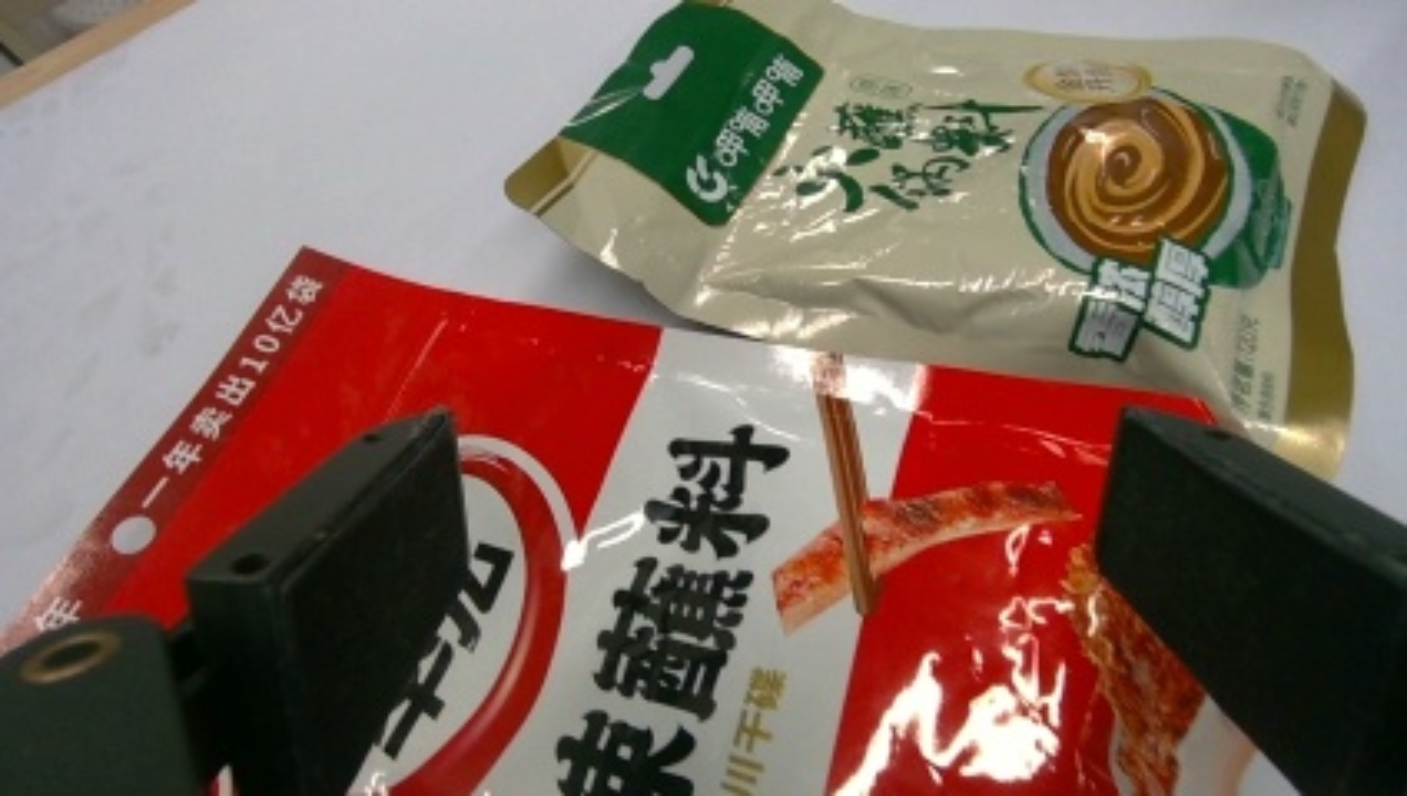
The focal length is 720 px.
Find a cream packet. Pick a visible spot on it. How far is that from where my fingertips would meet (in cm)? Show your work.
Where the fingertips would meet: pixel (766, 446), depth ≈ 11.4 cm
Cream packet: pixel (993, 200), depth ≈ 15.8 cm
Ahead = object depth − fingertip depth = 15.8 − 11.4 = 4.4 cm
Right of the fingertips ≈ 5.4 cm
Down from the fingertips ≈ -5.1 cm
Distance = √(ahead² + right² + down²) = √(4.4² + 5.4² + (-5.1)²) = 8.6 cm
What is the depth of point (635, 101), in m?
0.19
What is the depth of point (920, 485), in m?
0.13
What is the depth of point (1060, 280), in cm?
14.2
